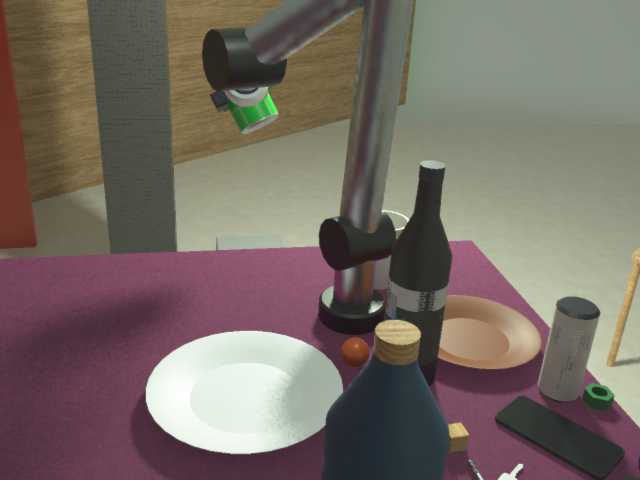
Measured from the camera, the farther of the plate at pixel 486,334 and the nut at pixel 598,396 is the plate.
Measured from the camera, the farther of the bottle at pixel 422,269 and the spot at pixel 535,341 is the spot at pixel 535,341.
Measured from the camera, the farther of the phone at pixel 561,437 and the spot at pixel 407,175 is the spot at pixel 407,175.
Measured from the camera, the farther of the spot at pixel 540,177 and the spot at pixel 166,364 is the spot at pixel 540,177.
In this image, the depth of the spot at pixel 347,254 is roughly 37 inches.
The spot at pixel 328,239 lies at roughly 39 inches from the camera.
